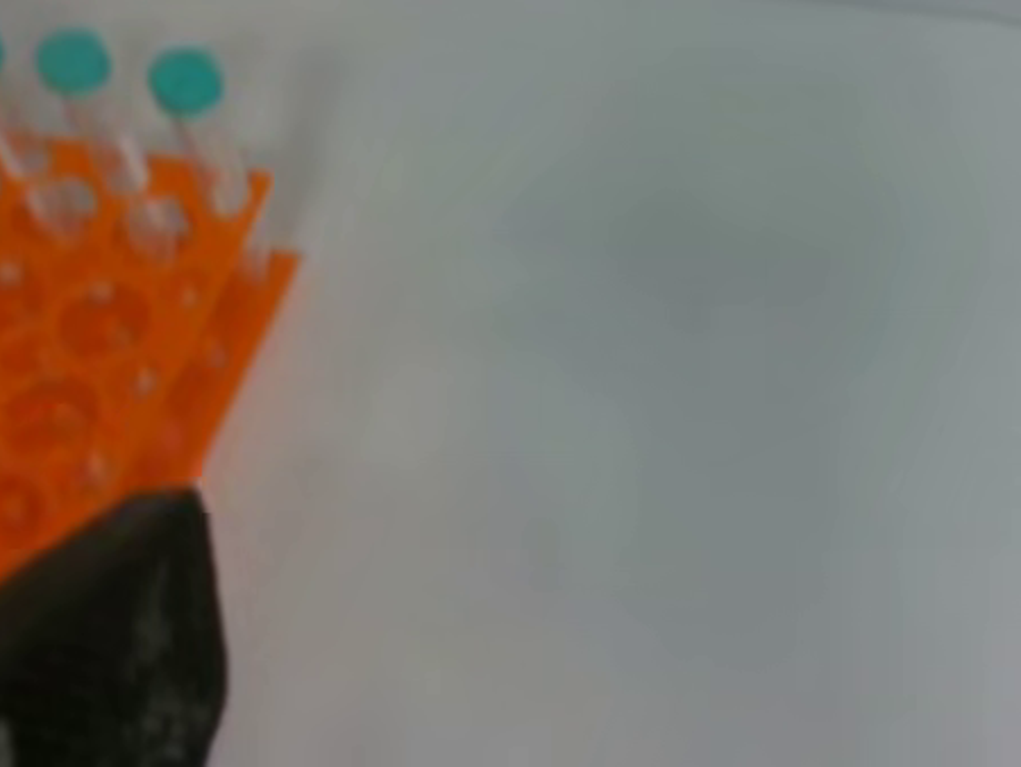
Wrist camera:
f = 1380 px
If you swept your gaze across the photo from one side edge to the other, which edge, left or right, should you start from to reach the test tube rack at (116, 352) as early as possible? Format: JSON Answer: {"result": "left"}
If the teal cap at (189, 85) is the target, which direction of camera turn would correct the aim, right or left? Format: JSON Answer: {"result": "left"}
